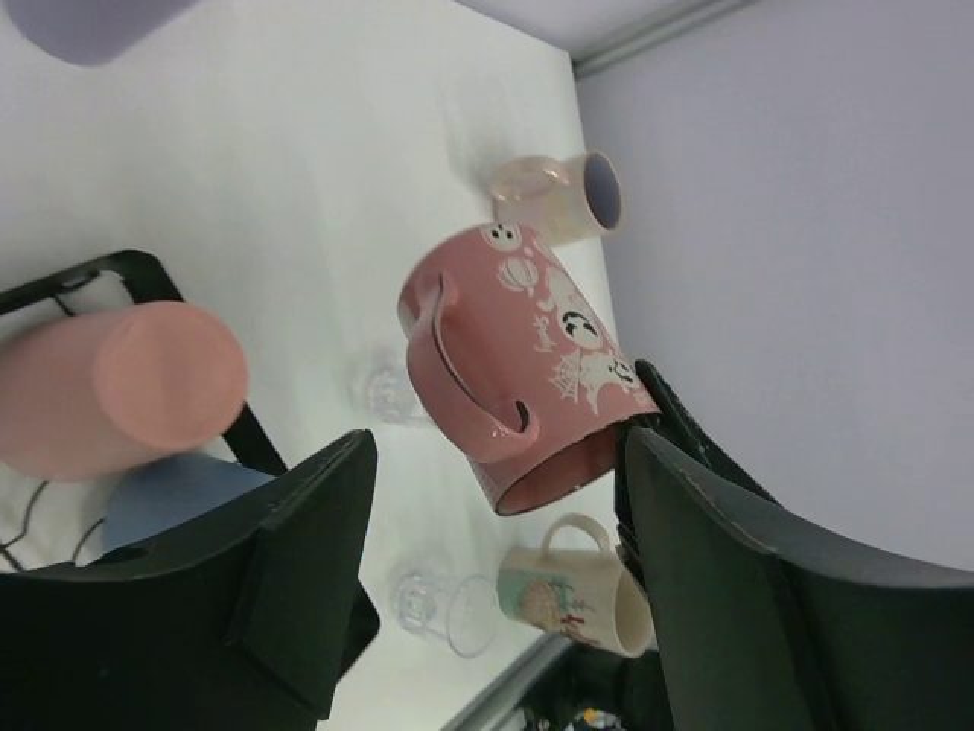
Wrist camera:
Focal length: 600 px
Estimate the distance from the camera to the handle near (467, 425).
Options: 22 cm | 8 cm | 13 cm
22 cm
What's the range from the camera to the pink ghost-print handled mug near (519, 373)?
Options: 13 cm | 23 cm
23 cm
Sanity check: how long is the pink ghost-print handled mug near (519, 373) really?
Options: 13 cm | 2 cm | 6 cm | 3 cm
13 cm
